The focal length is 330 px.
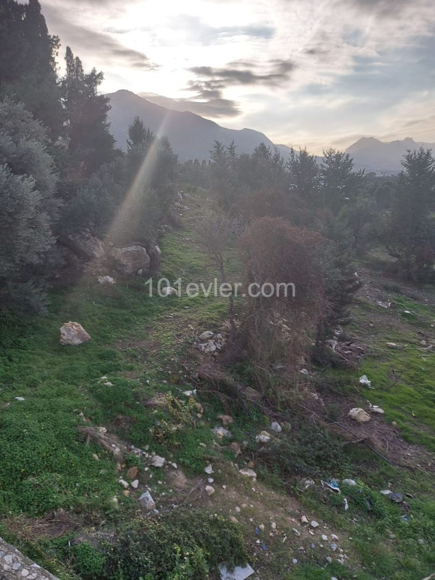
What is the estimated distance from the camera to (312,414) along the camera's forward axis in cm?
843

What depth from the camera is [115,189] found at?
16297mm

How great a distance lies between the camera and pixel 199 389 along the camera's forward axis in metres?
8.20

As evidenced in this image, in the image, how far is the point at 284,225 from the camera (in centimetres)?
876

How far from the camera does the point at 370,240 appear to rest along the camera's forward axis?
88.0ft

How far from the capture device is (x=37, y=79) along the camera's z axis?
1586cm

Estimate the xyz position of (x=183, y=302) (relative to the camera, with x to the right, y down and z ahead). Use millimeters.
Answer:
(-1284, 462, 12773)

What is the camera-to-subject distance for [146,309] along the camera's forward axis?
11656 mm

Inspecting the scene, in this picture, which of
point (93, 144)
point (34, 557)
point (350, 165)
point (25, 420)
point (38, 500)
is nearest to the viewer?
point (34, 557)

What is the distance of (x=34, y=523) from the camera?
4219 millimetres

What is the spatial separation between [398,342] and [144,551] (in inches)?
519

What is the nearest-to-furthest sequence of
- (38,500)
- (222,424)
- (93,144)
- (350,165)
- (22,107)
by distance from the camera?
(38,500) → (222,424) → (22,107) → (93,144) → (350,165)

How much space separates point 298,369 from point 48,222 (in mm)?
8995

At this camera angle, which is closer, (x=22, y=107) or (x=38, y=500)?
(x=38, y=500)

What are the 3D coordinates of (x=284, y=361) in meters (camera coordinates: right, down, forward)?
(1.97, 2.09, 9.75)

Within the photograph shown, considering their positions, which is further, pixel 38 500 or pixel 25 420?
pixel 25 420

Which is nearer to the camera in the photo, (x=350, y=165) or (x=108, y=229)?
(x=108, y=229)

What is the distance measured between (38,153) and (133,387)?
7.36 m

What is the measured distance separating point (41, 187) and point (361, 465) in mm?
11353

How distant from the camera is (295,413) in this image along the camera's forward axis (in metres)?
8.44

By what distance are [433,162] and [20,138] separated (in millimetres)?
29491

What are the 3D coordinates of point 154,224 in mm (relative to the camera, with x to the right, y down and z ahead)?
(-3270, -3410, 17453)

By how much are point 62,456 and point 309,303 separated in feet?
21.0
